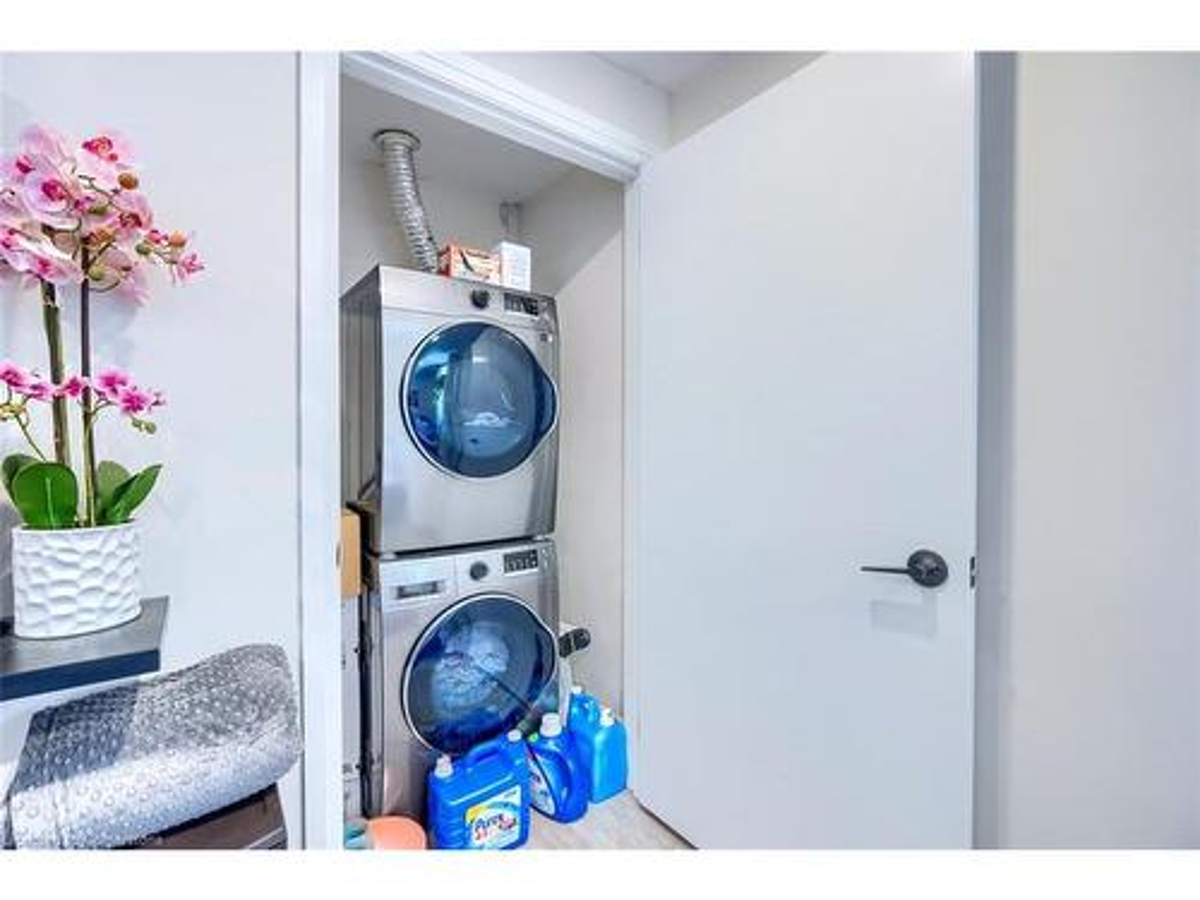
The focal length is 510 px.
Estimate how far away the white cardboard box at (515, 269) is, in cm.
168.8
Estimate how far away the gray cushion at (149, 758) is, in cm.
56.1
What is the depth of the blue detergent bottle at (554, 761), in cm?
157.0
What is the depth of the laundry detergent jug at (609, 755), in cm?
162.4
